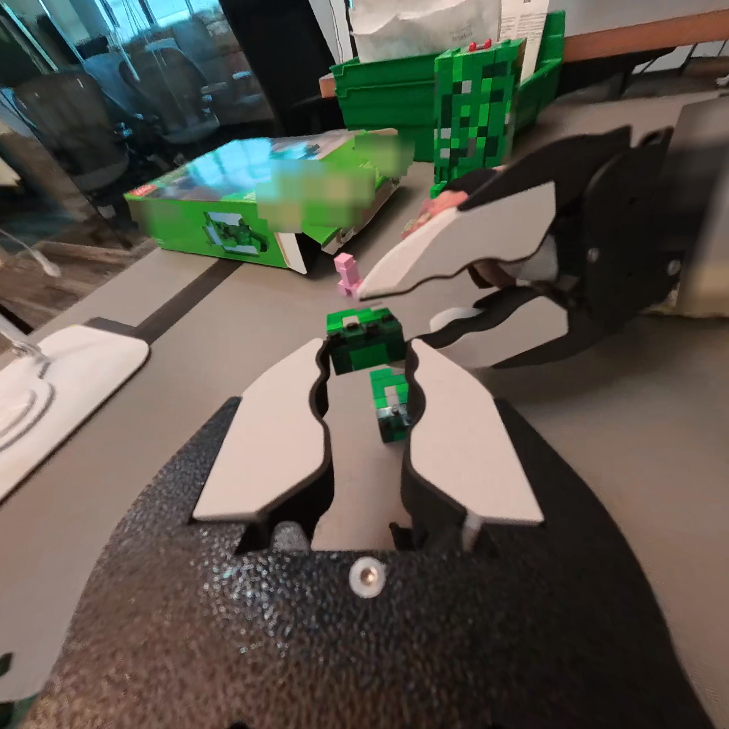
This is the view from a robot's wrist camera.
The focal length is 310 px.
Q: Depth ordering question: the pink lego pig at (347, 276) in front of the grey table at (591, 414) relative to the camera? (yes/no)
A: no
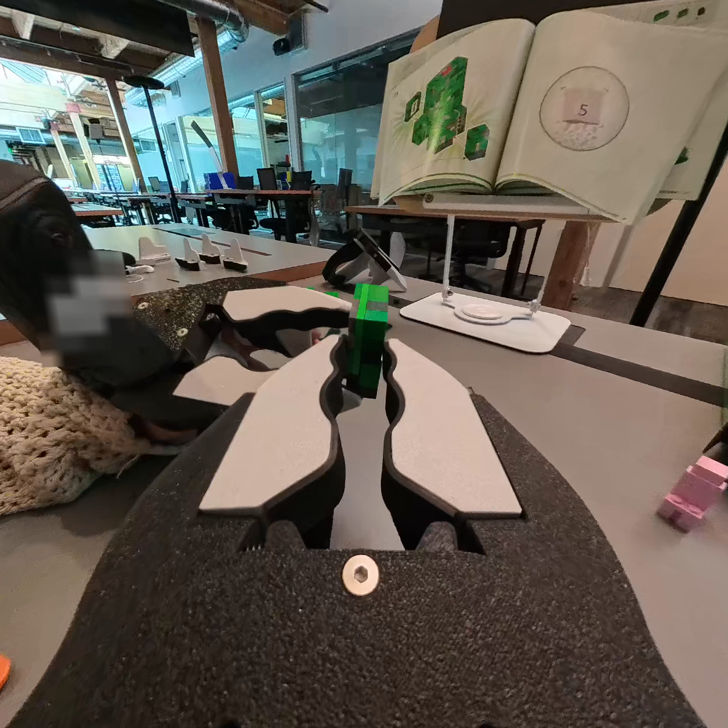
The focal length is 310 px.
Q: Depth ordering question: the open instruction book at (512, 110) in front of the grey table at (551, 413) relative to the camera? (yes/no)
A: no
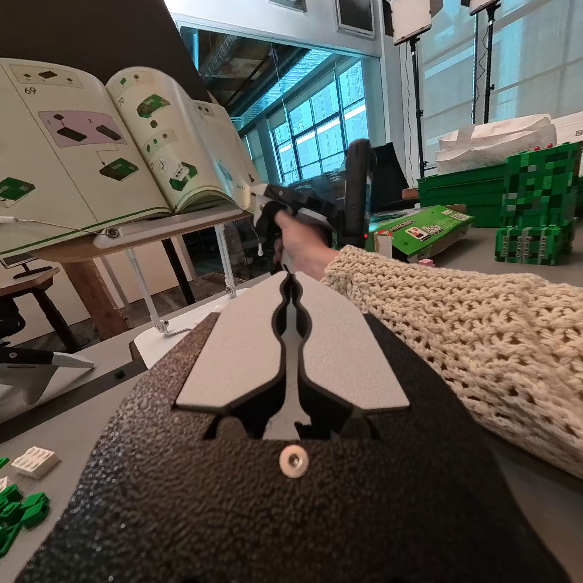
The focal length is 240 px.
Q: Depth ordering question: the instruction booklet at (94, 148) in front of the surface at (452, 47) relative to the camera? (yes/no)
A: yes
